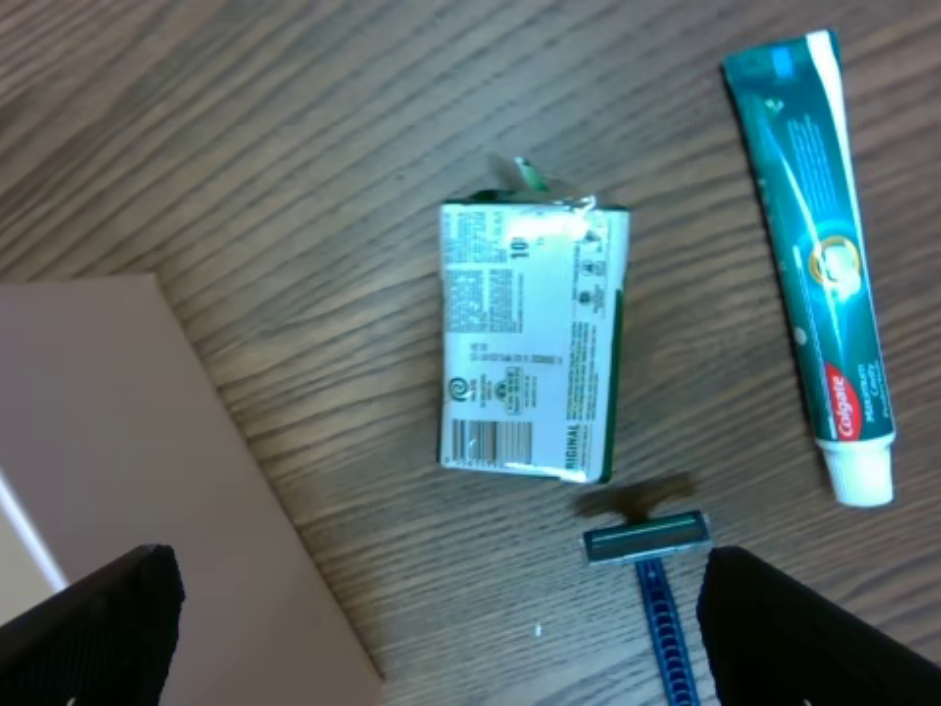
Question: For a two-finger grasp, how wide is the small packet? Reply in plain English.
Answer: 5.4 centimeters, roughly.

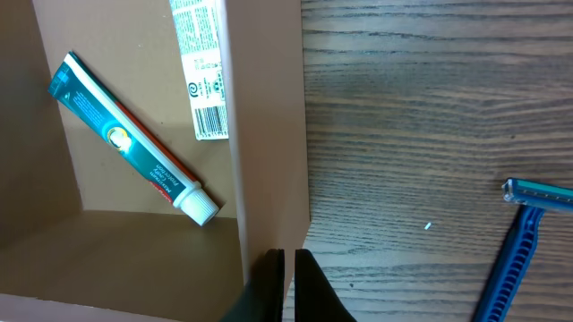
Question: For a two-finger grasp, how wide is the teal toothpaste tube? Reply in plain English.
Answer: 2.2 centimeters, roughly.

